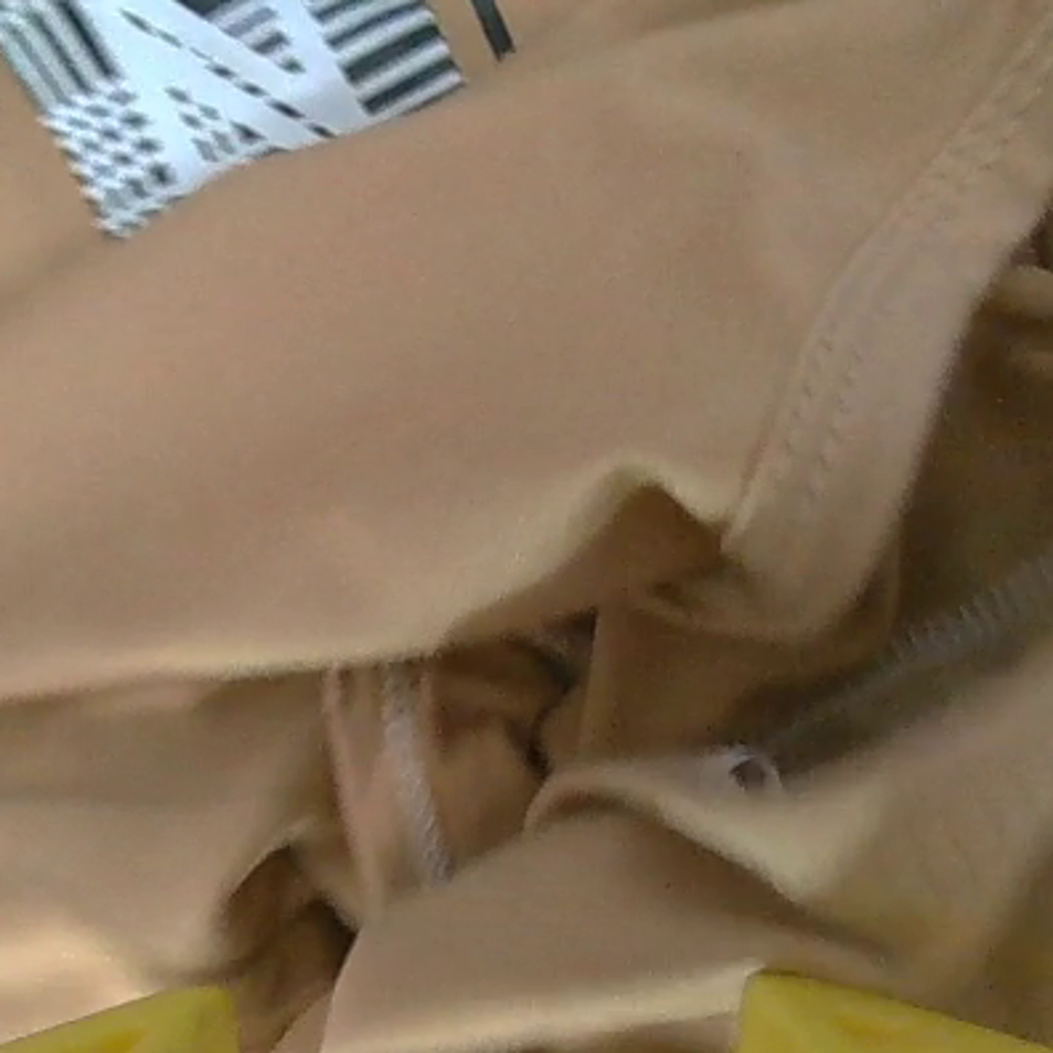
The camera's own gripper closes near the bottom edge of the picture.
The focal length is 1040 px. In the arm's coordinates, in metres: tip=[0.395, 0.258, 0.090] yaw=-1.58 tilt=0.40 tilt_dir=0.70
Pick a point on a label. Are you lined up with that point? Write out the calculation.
Label: at (208, 81)
Spot straight below the gripper: (502, 1005)
Error right in the picture ≈ -0.056 m
Error up in the picture ≈ 0.109 m
Picture right, in the arm's axes = (cos(yaw), sin(yaw)) = (cos(-1.58), sin(-1.58)) = (-0.009, -1.000)
Picture up, in the arm's axes = (-sin(yaw), cos(yaw)) = (1.000, -0.009)
Move = error right · picture right + error up · picture up = -0.056 · (-0.009, -1.000) + 0.109 · (1.000, -0.009) = (0.110, 0.055) m
Goal = tip + move = (0.395, 0.258) + (0.110, 0.055) = (0.505, 0.313) m
Distance to move = √(0.110² + 0.055²) = 0.123 m
Lined up (within 0.02 m)? 0.123 ≥ 0.02, so no
